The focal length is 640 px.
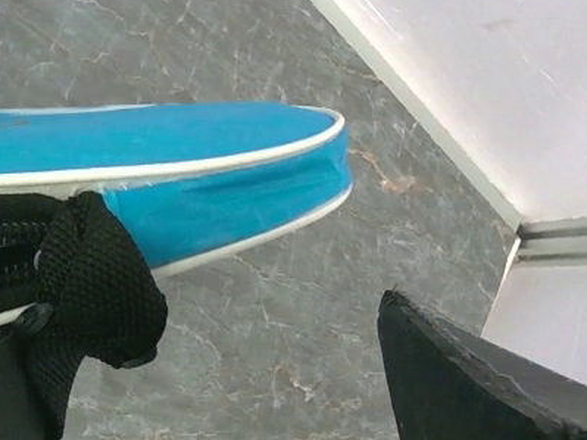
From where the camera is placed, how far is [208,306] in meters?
0.387

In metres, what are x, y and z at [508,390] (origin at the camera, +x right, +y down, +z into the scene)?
(0.029, 0.023, 0.090)

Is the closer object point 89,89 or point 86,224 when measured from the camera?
point 86,224

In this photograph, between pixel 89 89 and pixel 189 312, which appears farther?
pixel 189 312

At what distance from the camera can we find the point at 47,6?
1.130ft

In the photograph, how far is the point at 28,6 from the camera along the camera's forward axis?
0.338m

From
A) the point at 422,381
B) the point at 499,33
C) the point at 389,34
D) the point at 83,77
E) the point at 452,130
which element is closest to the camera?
the point at 422,381

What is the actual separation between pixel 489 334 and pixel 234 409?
261mm

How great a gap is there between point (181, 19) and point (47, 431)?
0.316m

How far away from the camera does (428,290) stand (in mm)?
501

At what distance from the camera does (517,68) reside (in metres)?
0.469

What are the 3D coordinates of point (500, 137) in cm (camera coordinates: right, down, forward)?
(16.5, -6.6, 53.1)

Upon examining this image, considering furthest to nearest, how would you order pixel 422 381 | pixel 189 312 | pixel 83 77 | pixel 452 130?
1. pixel 452 130
2. pixel 189 312
3. pixel 83 77
4. pixel 422 381

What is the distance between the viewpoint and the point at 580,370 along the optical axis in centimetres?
49.9

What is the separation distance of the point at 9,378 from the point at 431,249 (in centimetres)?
43.0

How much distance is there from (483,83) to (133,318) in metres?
0.420

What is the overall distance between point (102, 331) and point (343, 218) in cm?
33.7

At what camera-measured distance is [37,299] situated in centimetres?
12.3

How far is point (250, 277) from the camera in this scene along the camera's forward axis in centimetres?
40.7

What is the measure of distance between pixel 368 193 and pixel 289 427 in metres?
0.175

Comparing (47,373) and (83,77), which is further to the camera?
(83,77)

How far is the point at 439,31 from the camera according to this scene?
471 mm

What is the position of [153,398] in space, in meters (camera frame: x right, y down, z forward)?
(-0.081, 0.103, 0.361)
